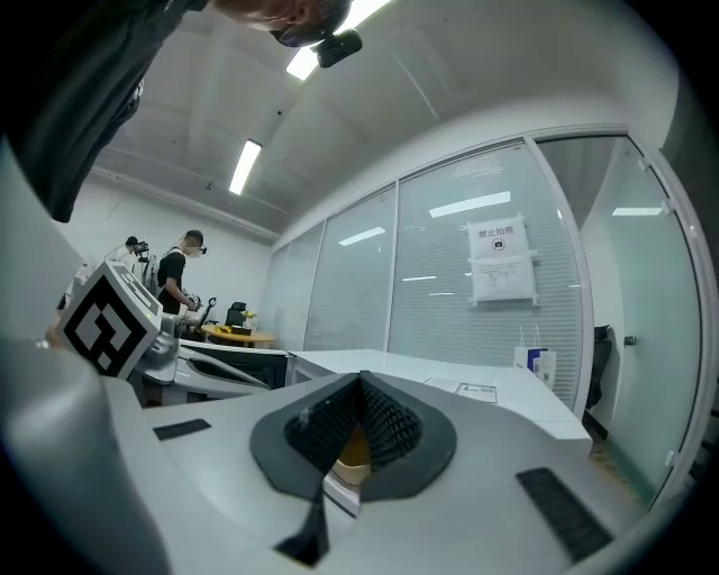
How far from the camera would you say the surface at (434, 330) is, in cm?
88 centimetres
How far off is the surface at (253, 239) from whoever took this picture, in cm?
318 centimetres
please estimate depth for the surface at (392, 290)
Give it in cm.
112 centimetres
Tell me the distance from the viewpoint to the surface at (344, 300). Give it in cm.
142 centimetres
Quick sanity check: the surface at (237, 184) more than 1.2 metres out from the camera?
Yes
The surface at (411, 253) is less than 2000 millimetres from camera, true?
Yes
